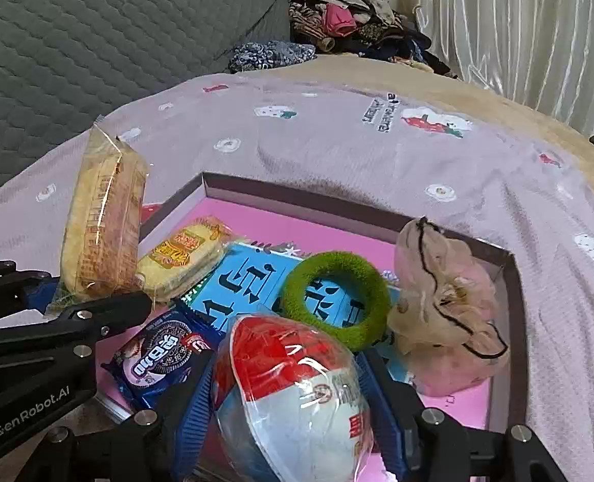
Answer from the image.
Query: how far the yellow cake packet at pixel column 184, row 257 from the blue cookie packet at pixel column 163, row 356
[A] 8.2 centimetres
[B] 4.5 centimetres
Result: A
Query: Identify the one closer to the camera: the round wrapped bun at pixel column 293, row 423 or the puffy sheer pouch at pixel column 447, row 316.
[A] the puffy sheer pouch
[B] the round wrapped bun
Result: B
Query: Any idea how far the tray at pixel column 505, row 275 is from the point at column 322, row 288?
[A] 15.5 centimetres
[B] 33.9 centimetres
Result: A
